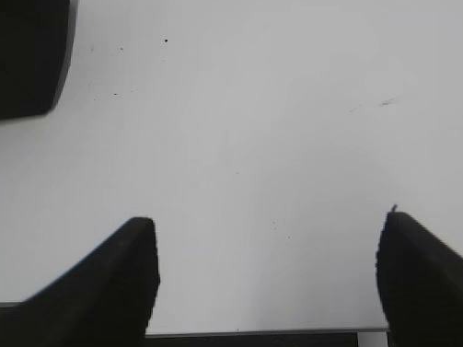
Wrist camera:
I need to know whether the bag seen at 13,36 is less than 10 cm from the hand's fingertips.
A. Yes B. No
B
